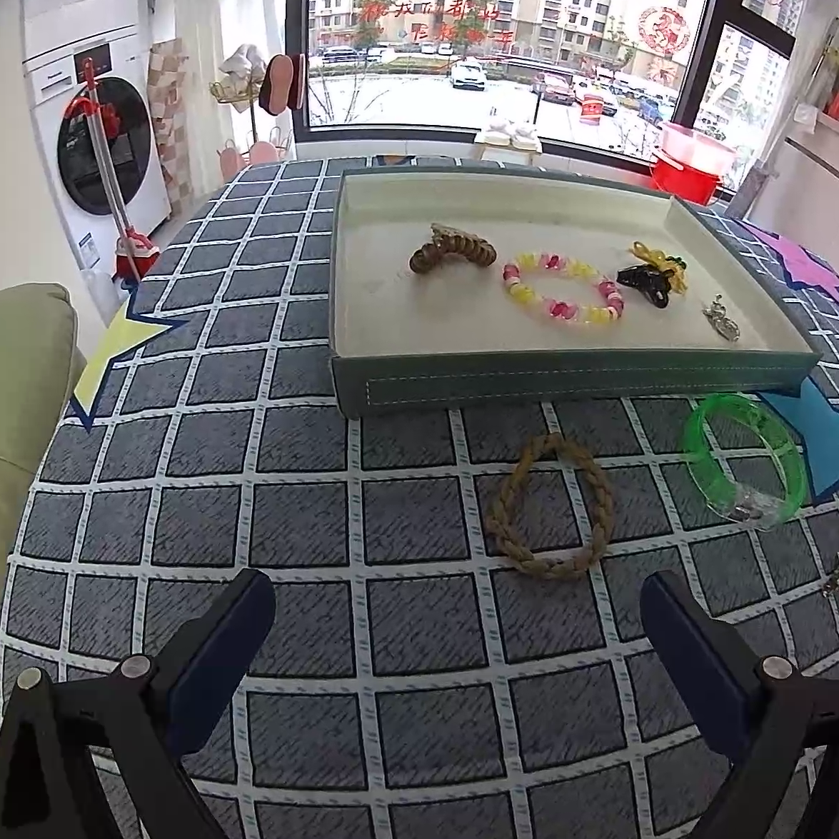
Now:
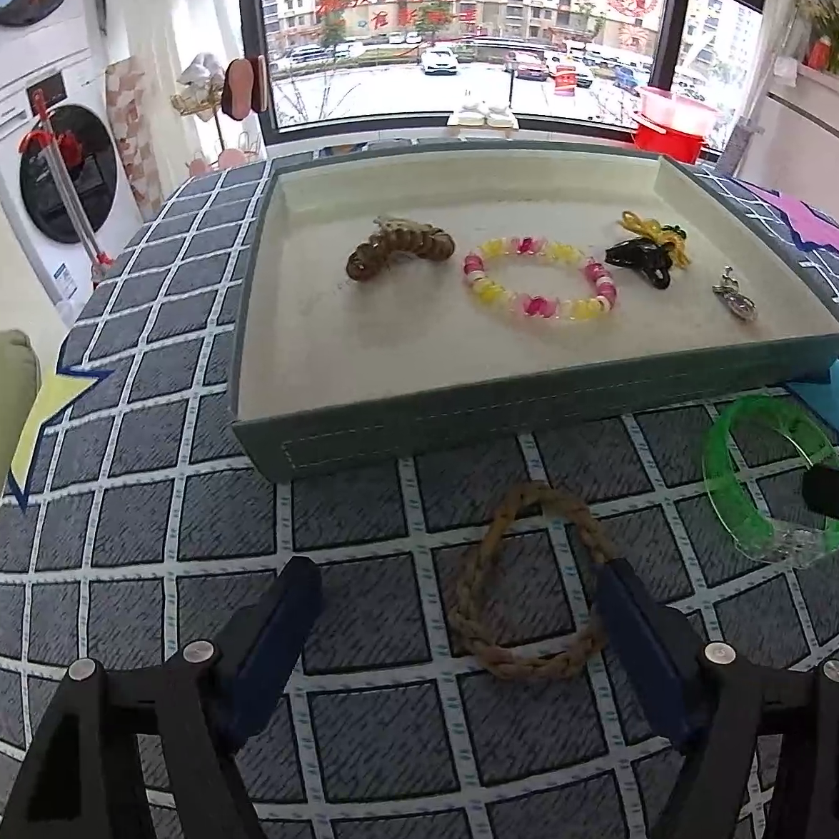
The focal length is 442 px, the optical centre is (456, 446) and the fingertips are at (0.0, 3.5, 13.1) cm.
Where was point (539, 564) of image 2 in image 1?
[555, 494]
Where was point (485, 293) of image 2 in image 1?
[520, 295]
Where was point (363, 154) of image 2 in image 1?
[416, 167]
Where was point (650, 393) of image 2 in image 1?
[645, 381]
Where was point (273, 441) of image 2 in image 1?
[361, 378]
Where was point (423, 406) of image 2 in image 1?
[477, 365]
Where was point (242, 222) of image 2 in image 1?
[305, 212]
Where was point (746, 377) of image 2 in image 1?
[723, 380]
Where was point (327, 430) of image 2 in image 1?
[403, 374]
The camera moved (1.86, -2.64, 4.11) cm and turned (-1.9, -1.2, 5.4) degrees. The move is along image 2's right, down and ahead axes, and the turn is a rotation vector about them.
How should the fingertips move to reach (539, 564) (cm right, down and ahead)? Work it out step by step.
In image 1: (555, 494)
Lens distortion: small
Without the rotation = (555, 494) rotated by (1.9, 1.2, -5.4) degrees = (568, 469)
Parallax in y = 469 - 564 = -95 px
Pixels from centre = 469 - 446 = 23 px
Depth = (focal length × move down - pixels from centre × move ahead) / parallax = (442 × (-2.64) - 23 × 4.11) / (-95) = (-1166.88 - 94.53) / (-95) = -1261.41 / (-95) = 13.3 cm
Right of the camera ≈ 2.6 cm
Down from the camera ≈ 3.7 cm
From the fingertips = (right, down, depth) - fingertips = (2.6, 3.7, 13.3) - (0.0, 3.5, 13.1) = (2.6, 0.2, 0.2) cm
If I closed now, would that point be between the fingertips? maybe
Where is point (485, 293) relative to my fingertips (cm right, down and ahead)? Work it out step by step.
In image 1: (520, 295)
Lens distortion: small
Without the rotation = (520, 295) rotated by (1.9, 1.2, -5.4) degrees = (515, 272)
Parallax in x = 515 - 485 = 30 px
Pixels from centre = 515 - 456 = 59 px
Depth = (focal length × move right - pixels from centre × move ahead) / parallax = (442 × 1.86 - 59 × 4.11) / 30 = (822.12 - 242.49) / 30 = 579.63 / 30 = 19.3 cm
Right of the camera ≈ 1.3 cm
Down from the camera ≈ -7.0 cm
From the fingertips = (right, down, depth) - fingertips = (1.3, -7.0, 19.3) - (0.0, 3.5, 13.1) = (1.3, -10.5, 6.2) cm
If I closed now, would that point be between the fingertips? no
